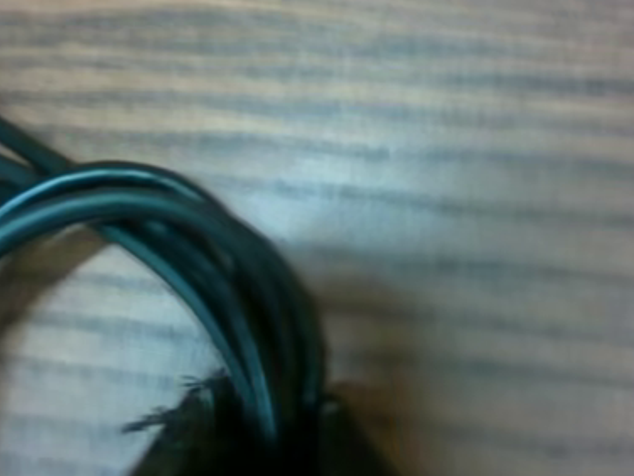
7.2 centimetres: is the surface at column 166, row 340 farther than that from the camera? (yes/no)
yes
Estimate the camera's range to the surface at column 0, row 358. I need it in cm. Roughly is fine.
About 10 centimetres.
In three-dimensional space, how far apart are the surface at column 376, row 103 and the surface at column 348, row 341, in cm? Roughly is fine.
The distance is about 5 centimetres.
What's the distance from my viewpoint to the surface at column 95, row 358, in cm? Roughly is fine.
Looks like 10 centimetres.
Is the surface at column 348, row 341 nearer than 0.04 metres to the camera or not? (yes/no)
no
